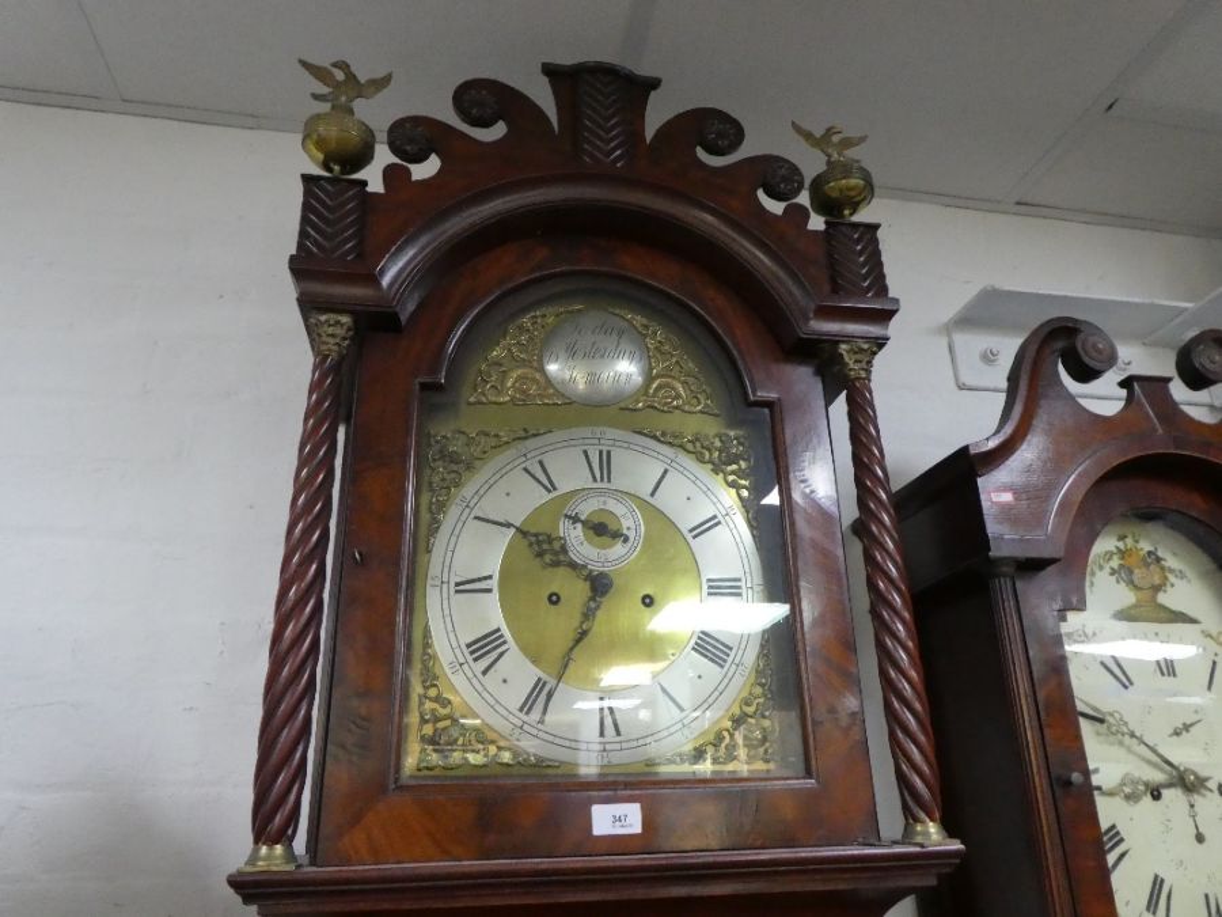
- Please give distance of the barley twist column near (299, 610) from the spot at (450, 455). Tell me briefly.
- I get 0.2m.
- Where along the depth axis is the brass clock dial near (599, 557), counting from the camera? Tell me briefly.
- Its depth is about 1.3m.
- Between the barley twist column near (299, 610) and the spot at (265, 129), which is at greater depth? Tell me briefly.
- The spot at (265, 129) is deeper.
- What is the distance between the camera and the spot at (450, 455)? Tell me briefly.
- I'd estimate 1.3m.
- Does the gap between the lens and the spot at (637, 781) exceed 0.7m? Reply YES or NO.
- YES.
